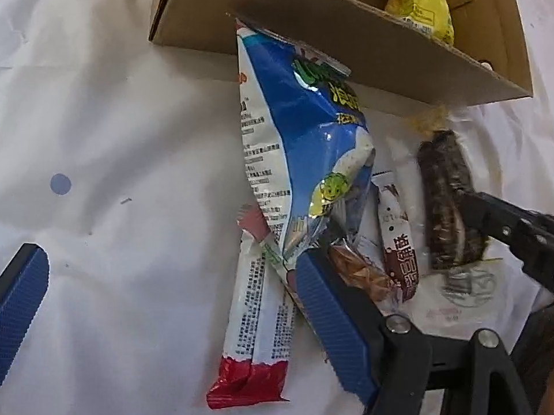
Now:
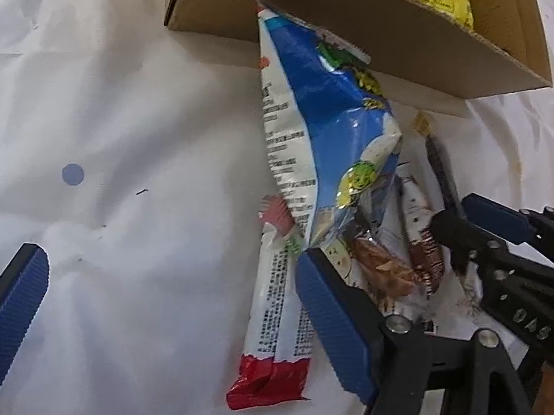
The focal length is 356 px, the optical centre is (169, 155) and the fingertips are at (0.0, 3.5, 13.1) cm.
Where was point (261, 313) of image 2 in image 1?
[239, 317]
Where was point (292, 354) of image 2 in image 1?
[270, 356]
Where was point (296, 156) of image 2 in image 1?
[271, 168]
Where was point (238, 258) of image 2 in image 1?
[217, 265]
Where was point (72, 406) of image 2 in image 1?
[62, 406]
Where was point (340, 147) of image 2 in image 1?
[313, 160]
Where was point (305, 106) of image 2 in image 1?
[280, 120]
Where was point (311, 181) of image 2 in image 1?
[286, 191]
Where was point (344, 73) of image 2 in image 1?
[319, 89]
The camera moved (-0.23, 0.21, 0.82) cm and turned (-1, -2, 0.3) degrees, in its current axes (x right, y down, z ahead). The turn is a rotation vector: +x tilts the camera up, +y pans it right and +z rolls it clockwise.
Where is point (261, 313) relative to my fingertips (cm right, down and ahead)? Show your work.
Match in image 1: (239, 317)
Lens distortion: too large to triangulate
Depth by eye ≈ 14.6 cm
Right of the camera ≈ 4.2 cm
Down from the camera ≈ 7.1 cm
Offset = (right, down, depth) − fingertips = (4.2, 7.1, 14.6) − (0.0, 3.5, 13.1) = (4.2, 3.6, 1.5) cm
Between the fingers? no
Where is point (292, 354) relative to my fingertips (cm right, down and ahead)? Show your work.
Match in image 1: (270, 356)
Lens distortion: too large to triangulate
Depth by eye ≈ 13.8 cm
Right of the camera ≈ 5.6 cm
Down from the camera ≈ 9.1 cm
Offset = (right, down, depth) − fingertips = (5.6, 9.1, 13.8) − (0.0, 3.5, 13.1) = (5.6, 5.6, 0.7) cm
Between the fingers? no
